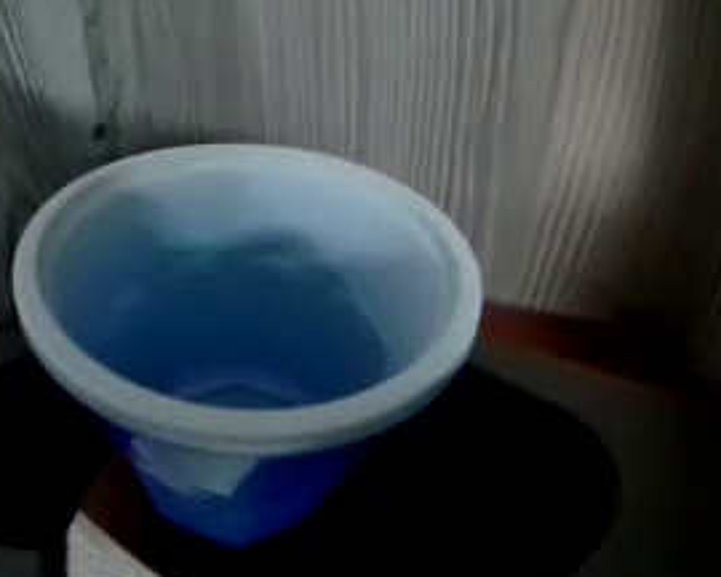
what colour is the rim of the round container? white or pale grey
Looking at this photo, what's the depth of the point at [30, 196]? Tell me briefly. It's about 12.8 cm away.
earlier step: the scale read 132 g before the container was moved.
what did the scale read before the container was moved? 132 g
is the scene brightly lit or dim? dim, with dark shadows
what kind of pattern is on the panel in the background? it has a streaky wood grain pattern running mostly up and down.
